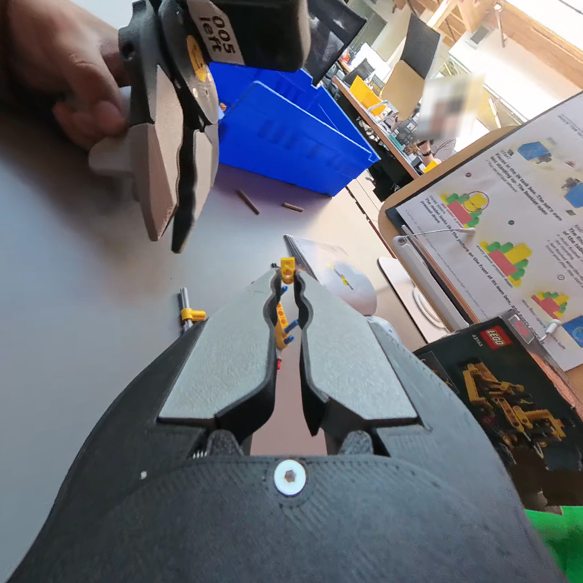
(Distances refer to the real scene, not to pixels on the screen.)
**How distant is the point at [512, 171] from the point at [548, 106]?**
roughly 6.4 m

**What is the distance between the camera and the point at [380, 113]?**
roughly 2.1 m

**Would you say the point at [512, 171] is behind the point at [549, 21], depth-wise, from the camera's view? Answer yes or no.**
no

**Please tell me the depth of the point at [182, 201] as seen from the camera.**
roughly 0.2 m

